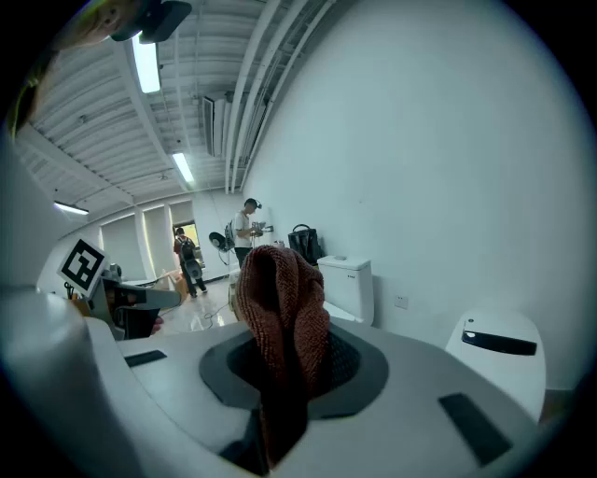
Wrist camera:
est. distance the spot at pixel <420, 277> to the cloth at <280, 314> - 81.9 centimeters.
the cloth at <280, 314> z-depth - 7.8 centimeters.
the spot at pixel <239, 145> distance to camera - 191.3 centimeters.
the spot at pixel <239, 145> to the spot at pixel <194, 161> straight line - 125.6 centimeters.
